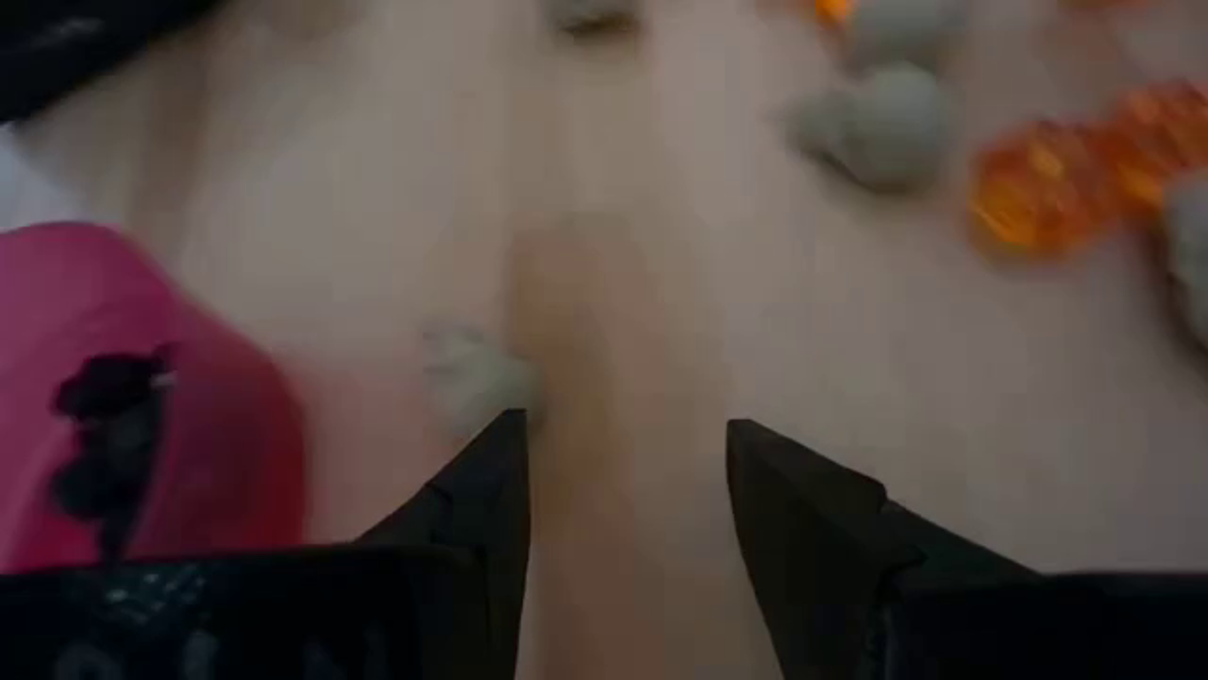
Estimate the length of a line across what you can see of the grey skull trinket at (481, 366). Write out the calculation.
Physical span ~ 1.8 cm
Edge pixels: (430, 389), (513, 352)
Apparent span = sqrt((513 - 430)**2 + (389 - 352)**2) = 91 px
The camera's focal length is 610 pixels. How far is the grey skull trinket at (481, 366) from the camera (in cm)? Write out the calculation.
Distance from the camera = focal length * physical span / apparent span = 610 * 1.8 / 91 = 12.1 cm
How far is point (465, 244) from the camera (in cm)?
15.9
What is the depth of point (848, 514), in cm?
6.9
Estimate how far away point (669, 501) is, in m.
0.119
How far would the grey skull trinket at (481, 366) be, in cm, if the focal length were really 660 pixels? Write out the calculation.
Distance from the camera = focal length * physical span / apparent span = 660 * 1.8 / 91 = 13.1 cm
